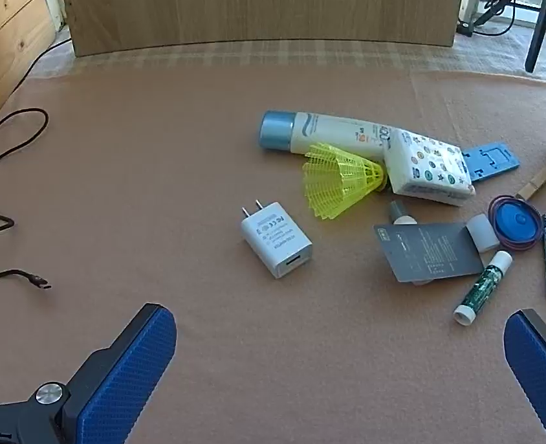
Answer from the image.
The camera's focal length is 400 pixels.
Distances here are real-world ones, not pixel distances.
Point [124, 406] and point [156, 151] are 32 centimetres apart.
Point [89, 87] and point [319, 90] are 29 centimetres apart.
Point [315, 201] and point [393, 374] are 15 centimetres apart.
Of point [89, 87] and point [425, 355], the shallower in depth is point [425, 355].
